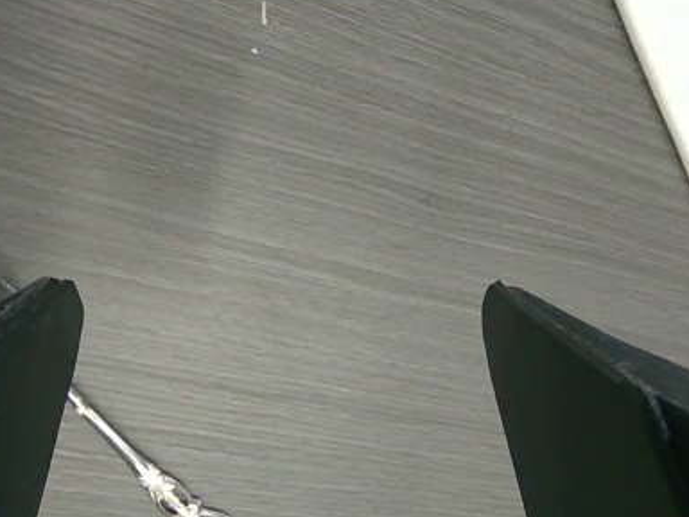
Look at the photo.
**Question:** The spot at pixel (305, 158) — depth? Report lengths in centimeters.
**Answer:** roughly 33.0cm

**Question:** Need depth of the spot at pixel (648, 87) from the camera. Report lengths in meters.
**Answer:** roughly 0.400m

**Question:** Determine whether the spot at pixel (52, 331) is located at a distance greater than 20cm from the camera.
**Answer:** no

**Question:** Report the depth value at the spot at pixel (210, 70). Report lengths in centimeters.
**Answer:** roughly 30.7cm

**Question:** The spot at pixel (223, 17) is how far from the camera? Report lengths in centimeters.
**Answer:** roughly 30.5cm

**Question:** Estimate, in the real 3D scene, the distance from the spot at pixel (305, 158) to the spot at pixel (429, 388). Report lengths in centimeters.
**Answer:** roughly 13.8cm

